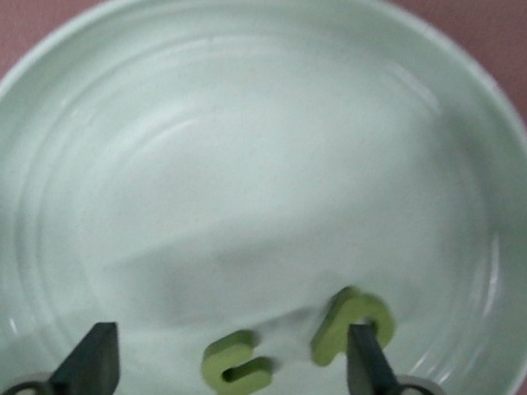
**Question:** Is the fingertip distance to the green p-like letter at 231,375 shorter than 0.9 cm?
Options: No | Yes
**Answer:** No

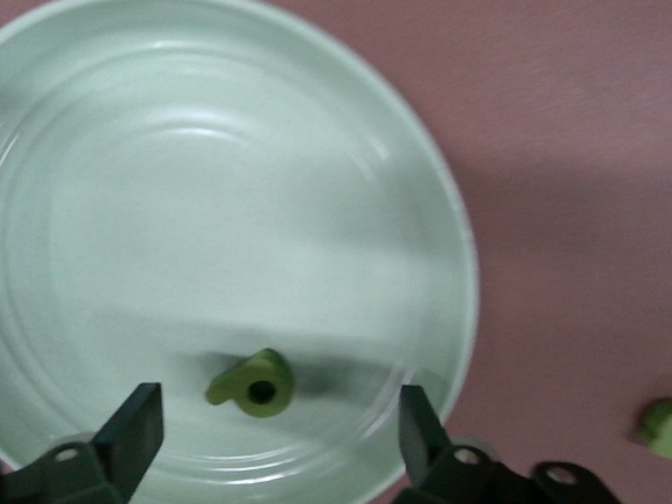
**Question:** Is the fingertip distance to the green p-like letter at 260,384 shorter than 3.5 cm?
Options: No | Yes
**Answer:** Yes

